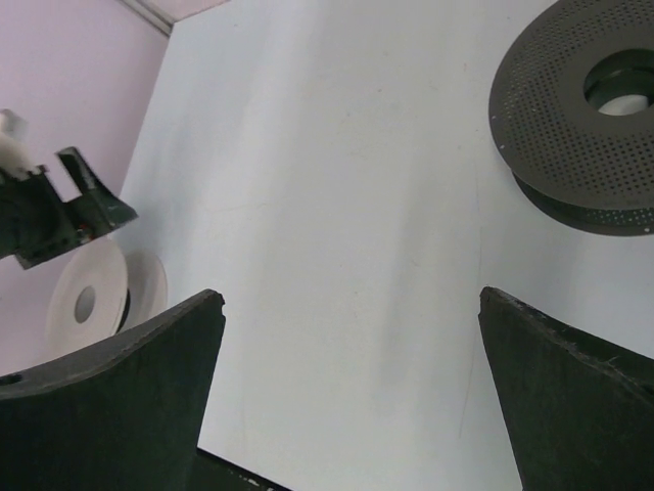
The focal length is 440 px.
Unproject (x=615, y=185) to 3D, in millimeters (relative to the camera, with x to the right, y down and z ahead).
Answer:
(198, -41, 289)

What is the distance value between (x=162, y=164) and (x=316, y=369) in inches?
18.85

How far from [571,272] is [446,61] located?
273 millimetres

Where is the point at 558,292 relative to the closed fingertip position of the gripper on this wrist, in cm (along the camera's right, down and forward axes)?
(18.4, 2.1, 20.4)

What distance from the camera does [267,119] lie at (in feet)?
2.09

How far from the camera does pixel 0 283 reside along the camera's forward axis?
733 mm

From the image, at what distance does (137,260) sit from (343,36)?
466 mm

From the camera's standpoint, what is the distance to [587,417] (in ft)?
0.26

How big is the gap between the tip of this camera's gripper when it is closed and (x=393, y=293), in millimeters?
299

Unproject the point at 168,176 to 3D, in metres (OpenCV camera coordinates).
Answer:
(-0.262, -0.114, 0.741)

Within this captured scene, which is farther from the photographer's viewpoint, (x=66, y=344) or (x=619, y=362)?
(x=66, y=344)

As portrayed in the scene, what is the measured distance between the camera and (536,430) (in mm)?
101

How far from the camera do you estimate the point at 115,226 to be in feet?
1.69

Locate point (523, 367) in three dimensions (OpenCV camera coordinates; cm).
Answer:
(5.0, 3.1, 10.9)

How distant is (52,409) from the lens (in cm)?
6.7

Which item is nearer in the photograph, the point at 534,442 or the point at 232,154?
the point at 534,442

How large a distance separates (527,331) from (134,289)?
0.69 m

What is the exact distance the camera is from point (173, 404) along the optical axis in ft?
0.36

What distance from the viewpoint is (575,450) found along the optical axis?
0.08m

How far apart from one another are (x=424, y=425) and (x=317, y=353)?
0.14m

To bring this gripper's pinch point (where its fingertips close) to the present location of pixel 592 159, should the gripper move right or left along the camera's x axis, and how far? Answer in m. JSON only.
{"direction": "right", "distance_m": 0.182}

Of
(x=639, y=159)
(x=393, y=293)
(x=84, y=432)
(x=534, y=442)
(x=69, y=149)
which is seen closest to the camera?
(x=84, y=432)

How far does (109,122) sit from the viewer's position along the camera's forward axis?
2.827 ft

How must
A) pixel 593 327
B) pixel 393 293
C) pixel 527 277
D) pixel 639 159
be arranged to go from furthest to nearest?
pixel 393 293 → pixel 527 277 → pixel 593 327 → pixel 639 159

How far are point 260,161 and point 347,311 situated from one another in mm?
266

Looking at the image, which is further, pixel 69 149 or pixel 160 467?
pixel 69 149

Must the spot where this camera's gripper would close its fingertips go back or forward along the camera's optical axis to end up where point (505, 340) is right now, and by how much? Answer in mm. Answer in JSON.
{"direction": "back", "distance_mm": 27}
